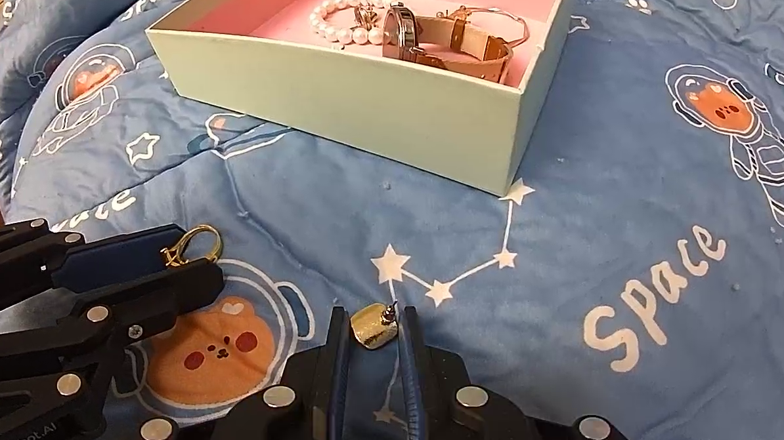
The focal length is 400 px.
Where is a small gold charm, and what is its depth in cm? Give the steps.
Pixel: (373, 325)
Endpoints: (367, 306), (385, 344)
Size in pixels = sqrt((385 - 367)^2 + (344 - 306)^2) = 42 px
Actual size ≈ 1.3 cm
Distance = focal length * actual size / size in pixels = 400 * 1.3 / 42 = 12.4 cm
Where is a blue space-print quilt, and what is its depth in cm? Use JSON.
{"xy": [684, 266], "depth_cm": 11.1}
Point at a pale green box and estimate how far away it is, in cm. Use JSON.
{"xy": [417, 115], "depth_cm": 13.7}
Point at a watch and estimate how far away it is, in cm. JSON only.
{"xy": [406, 29], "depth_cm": 16.0}
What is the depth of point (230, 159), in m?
0.178
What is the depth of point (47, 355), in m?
0.077
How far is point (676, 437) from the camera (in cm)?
8.1
